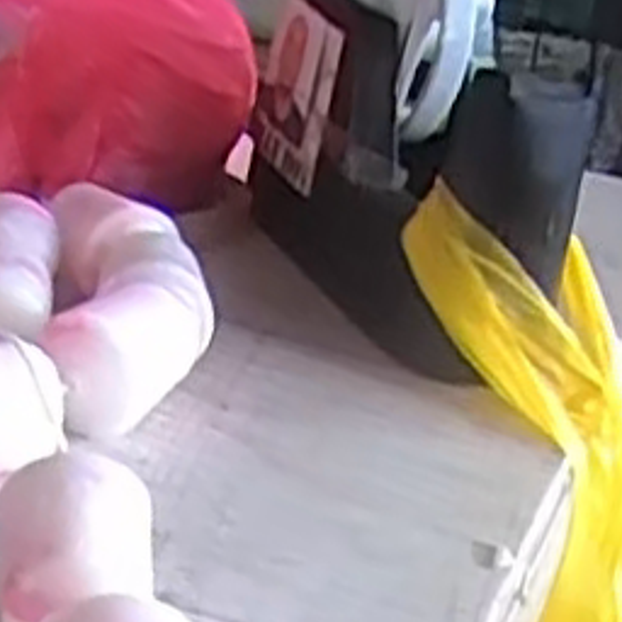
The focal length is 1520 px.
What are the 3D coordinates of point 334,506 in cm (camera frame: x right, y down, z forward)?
(0.7, 5.5, 42.8)

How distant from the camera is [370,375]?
20.20 inches

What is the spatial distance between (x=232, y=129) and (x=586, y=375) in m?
0.205

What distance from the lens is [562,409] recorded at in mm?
506

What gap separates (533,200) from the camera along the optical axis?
0.500 m

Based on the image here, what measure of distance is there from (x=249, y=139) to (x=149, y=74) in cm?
6.1

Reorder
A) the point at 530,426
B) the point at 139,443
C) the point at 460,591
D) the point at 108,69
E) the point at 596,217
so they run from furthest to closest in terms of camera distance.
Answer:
1. the point at 596,217
2. the point at 108,69
3. the point at 530,426
4. the point at 139,443
5. the point at 460,591

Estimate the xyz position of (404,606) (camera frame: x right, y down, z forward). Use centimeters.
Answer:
(2.4, 7.5, 38.8)

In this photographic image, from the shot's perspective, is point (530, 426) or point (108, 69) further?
point (108, 69)

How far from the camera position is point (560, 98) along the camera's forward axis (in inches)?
19.26

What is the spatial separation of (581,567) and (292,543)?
12.4cm

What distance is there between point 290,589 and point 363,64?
252mm

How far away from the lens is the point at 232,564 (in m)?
0.394

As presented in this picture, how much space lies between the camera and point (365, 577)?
400 millimetres

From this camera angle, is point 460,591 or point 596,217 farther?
point 596,217

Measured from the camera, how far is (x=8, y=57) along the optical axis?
2.029ft

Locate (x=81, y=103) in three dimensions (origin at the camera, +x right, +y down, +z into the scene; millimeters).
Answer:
(-91, -83, 607)

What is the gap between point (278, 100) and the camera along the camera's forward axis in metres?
0.635

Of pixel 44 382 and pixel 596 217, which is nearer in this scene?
pixel 44 382

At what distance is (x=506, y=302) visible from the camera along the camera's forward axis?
1.657ft

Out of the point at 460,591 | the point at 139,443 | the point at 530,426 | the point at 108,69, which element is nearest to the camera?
the point at 460,591

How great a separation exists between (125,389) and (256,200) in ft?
0.741
